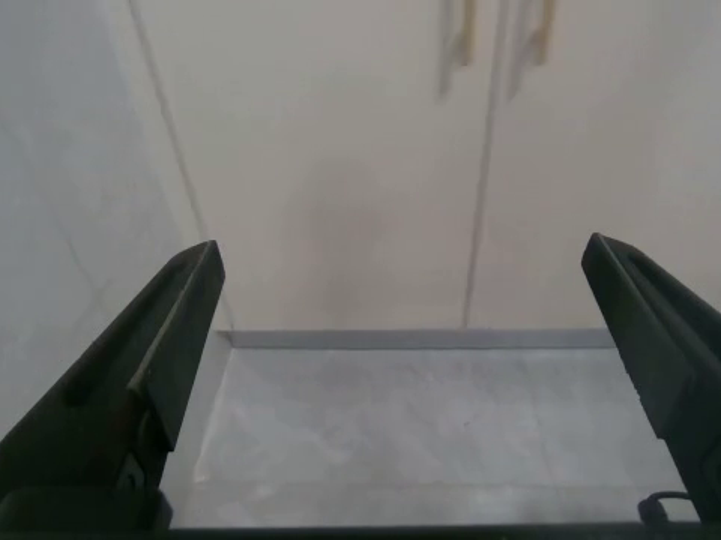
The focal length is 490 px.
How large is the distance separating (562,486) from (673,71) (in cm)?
58.7

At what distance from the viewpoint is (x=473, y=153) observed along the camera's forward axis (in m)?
0.617

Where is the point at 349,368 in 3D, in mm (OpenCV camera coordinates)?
(-19, 183, 899)

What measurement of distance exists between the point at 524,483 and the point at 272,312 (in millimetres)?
478

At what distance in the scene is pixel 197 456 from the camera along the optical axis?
77.3cm

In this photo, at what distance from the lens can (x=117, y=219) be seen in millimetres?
566

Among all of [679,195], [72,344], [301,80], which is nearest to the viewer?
[72,344]

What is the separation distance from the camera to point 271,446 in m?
0.796

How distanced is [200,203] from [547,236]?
492mm

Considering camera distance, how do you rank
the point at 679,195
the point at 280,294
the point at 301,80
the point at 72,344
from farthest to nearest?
the point at 280,294, the point at 679,195, the point at 301,80, the point at 72,344

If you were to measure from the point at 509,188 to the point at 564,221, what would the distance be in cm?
10.0

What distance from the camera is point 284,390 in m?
0.872

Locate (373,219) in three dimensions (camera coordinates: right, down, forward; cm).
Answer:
(1.9, -7.0, 68.5)

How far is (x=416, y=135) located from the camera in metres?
0.604

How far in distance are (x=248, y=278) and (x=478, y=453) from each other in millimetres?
460

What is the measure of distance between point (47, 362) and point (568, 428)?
74.5 centimetres

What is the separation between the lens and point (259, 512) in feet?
2.348

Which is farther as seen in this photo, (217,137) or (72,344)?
(217,137)

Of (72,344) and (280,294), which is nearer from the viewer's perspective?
(72,344)

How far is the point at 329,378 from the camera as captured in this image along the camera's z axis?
2.904 feet

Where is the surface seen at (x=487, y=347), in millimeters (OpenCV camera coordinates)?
(242, 147, 913)

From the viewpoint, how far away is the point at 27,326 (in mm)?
429
